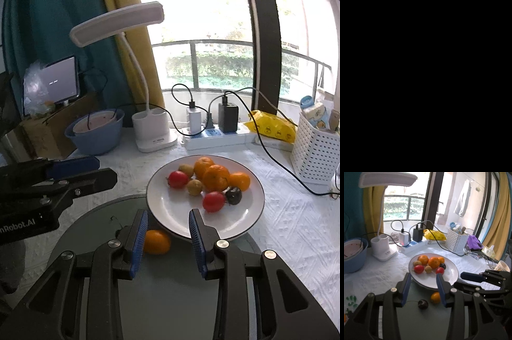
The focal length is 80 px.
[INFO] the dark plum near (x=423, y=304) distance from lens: 0.166 m
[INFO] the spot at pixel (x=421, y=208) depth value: 0.497 m
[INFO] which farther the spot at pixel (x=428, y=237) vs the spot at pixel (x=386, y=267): The spot at pixel (x=428, y=237)
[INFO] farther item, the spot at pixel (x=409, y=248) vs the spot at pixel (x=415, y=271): The spot at pixel (x=409, y=248)
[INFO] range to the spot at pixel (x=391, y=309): 0.049 m
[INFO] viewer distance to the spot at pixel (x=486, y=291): 0.090 m
